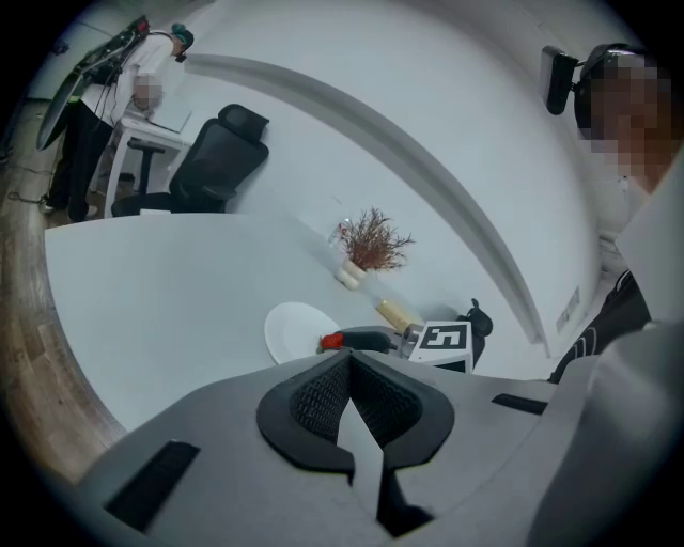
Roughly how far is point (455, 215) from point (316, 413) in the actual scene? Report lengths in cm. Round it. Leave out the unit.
116

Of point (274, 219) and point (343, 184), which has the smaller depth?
point (274, 219)

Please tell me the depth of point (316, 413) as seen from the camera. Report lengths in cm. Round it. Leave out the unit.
7

